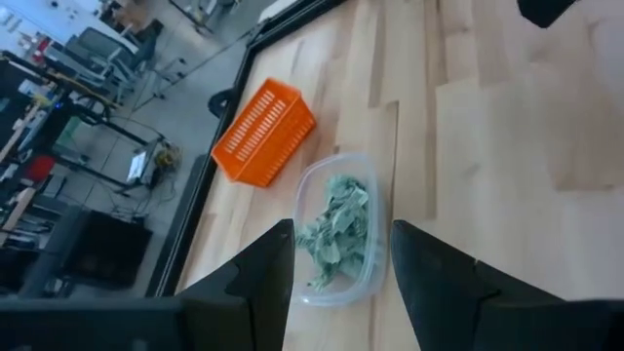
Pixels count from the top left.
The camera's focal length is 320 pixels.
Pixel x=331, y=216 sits 0.31m from the camera.
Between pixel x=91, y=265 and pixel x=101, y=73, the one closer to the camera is pixel x=91, y=265.
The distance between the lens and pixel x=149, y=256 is 2.69m.
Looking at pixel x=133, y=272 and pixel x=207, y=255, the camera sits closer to pixel x=207, y=255.
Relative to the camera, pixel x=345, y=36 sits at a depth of 0.51m.
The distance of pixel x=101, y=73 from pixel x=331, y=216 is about 4.51m.
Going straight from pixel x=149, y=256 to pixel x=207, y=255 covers 2.60m.
